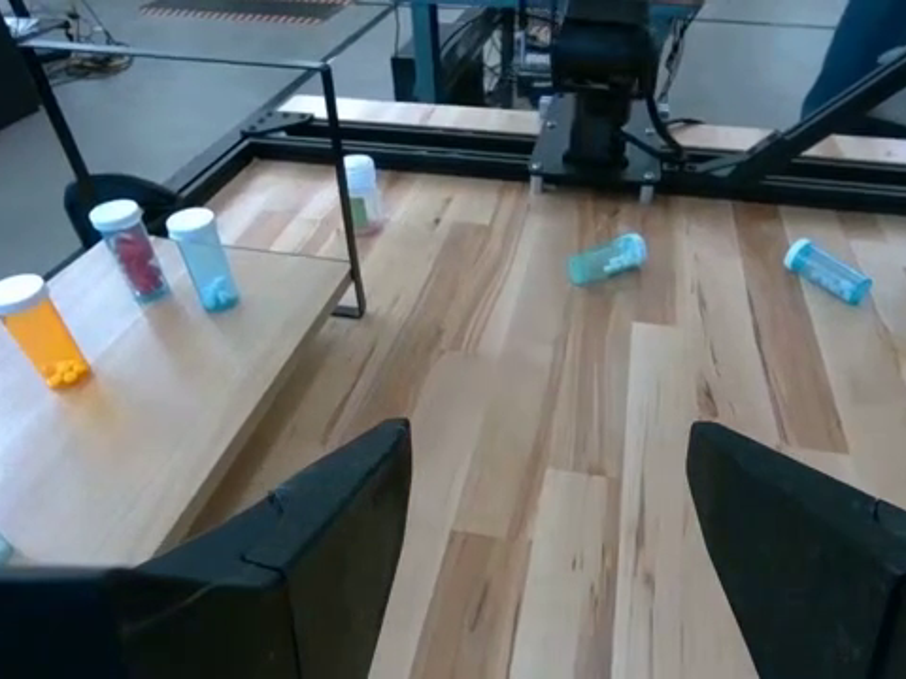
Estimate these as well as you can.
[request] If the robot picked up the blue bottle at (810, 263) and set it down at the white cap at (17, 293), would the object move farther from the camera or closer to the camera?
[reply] Closer
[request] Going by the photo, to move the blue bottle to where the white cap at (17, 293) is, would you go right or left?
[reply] Left
